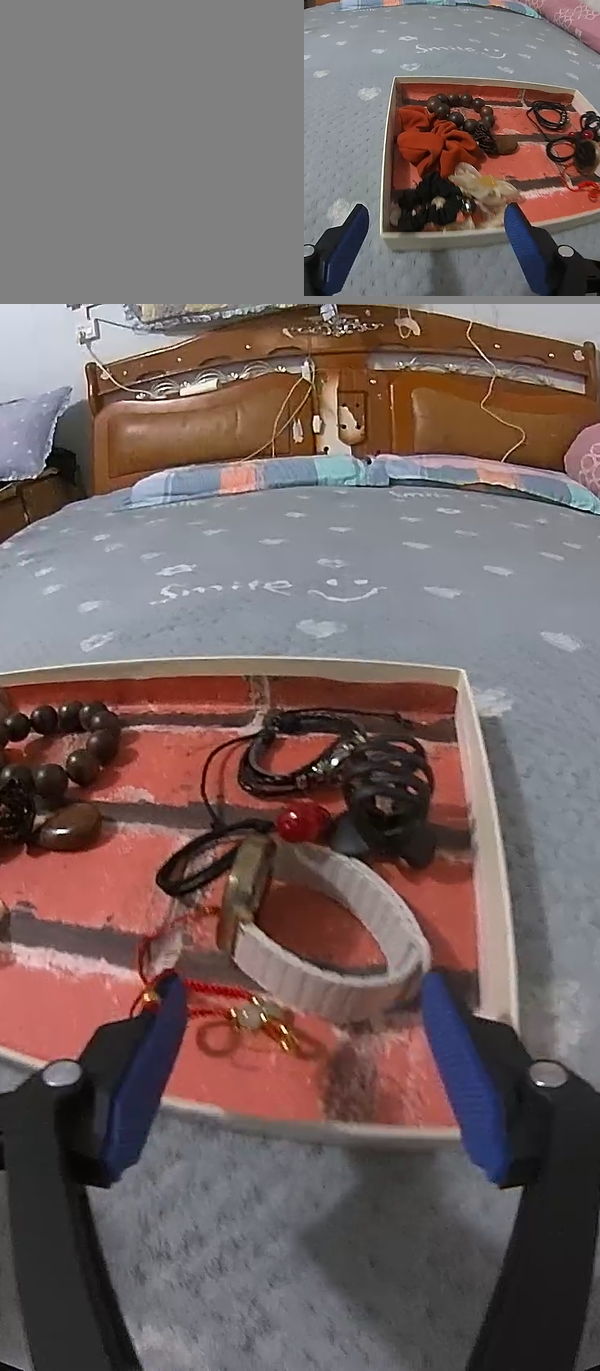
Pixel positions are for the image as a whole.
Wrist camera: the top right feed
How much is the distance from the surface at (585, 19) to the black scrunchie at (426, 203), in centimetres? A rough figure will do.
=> 135 centimetres.
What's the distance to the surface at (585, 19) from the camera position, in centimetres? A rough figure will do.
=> 94 centimetres.
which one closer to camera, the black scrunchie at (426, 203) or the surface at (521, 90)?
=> The black scrunchie at (426, 203).
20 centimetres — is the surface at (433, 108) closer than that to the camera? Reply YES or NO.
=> NO.
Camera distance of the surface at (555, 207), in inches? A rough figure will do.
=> 8 inches.
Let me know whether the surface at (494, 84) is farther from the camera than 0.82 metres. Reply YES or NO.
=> NO.
